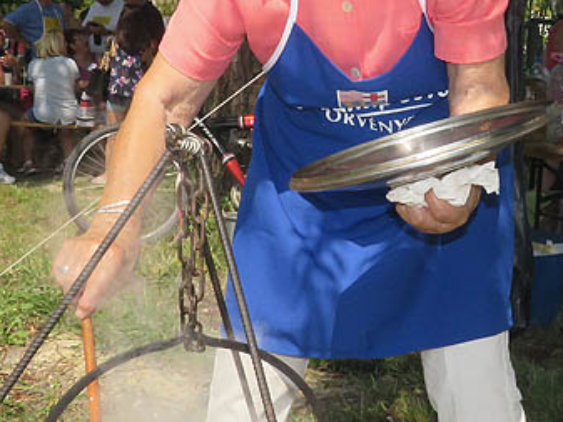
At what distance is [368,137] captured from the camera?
5.96 ft

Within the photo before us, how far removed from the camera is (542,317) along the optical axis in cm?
451

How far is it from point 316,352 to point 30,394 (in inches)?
79.1

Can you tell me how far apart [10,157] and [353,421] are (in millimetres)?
6221

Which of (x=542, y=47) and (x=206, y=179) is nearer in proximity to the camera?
(x=206, y=179)

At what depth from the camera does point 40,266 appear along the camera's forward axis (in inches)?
200

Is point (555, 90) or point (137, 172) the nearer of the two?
point (137, 172)

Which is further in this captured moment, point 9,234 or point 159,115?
point 9,234

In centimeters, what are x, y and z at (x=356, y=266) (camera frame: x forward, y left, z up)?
(185, -15, -10)

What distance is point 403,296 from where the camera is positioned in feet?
6.12

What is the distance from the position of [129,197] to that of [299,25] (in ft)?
1.47

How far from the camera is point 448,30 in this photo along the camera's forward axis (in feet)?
5.60

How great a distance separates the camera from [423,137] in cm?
135

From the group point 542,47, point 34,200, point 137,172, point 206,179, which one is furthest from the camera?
point 542,47

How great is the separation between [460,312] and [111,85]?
6029 mm

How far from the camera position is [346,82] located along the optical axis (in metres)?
1.78

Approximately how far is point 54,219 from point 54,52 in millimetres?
3024

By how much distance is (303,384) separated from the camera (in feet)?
5.39

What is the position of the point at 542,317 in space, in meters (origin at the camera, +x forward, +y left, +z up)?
(4.51, -1.22, -0.50)

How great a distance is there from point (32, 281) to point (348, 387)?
73.0 inches

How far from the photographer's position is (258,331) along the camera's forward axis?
1.94 meters

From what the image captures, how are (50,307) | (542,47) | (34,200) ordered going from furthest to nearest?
(542,47), (34,200), (50,307)

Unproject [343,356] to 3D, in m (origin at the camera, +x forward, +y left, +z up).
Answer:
(1.92, -0.12, -0.29)
